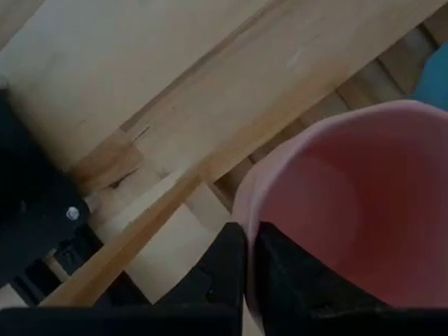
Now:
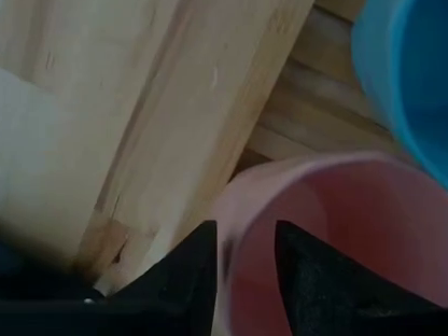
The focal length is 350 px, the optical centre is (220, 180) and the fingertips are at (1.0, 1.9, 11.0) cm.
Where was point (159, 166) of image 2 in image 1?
[203, 114]
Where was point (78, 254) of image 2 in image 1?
[79, 163]
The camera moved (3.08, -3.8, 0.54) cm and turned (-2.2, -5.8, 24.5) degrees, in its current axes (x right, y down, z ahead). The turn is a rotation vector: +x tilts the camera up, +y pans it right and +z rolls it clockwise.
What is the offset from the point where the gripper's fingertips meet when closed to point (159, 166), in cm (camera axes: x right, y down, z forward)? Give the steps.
In image 1: (203, 114)
Lens distortion: small
Without the rotation = (203, 114) rotated by (2.2, 5.8, -24.5) degrees = (209, 106)
Parallax in y = 106 - 166 = -60 px
Pixels from centre = 106 - 180 = -74 px
Depth = (focal length * move down - pixels from centre * move ahead) / parallax = (350 * (-3.8) - (-74) * 0.54) / (-60) = (-1330 - (-39.96)) / (-60) = -1290.04 / (-60) = 21.5 cm
Right of the camera = (x - centre x) * depth / focal length = (159 - 220) * 21.5 / 350 = -3.7 cm
Down from the camera = (y - centre y) * depth / focal length = (166 - 180) * 21.5 / 350 = -0.9 cm
Offset = (right, down, depth) - fingertips = (-3.7, -0.9, 21.5) - (1.0, 1.9, 11.0) = (-4.7, -2.8, 10.5) cm
Between the fingers? no
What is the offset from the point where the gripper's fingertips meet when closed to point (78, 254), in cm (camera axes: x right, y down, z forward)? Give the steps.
In image 1: (79, 163)
Lens distortion: small
Without the rotation = (79, 163) rotated by (2.2, 5.8, -24.5) degrees = (120, 201)
Parallax in y = 201 - 254 = -53 px
Pixels from centre = 201 - 180 = 21 px
Depth = (focal length * move down - pixels from centre * move ahead) / parallax = (350 * (-3.8) - 21 * 0.54) / (-53) = (-1330 - 11.34) / (-53) = -1341.34 / (-53) = 25.3 cm
Right of the camera = (x - centre x) * depth / focal length = (78 - 220) * 25.3 / 350 = -10.3 cm
Down from the camera = (y - centre y) * depth / focal length = (254 - 180) * 25.3 / 350 = 5.3 cm
Offset = (right, down, depth) - fingertips = (-10.3, 5.3, 25.3) - (1.0, 1.9, 11.0) = (-11.3, 3.4, 14.3) cm
Between the fingers? no
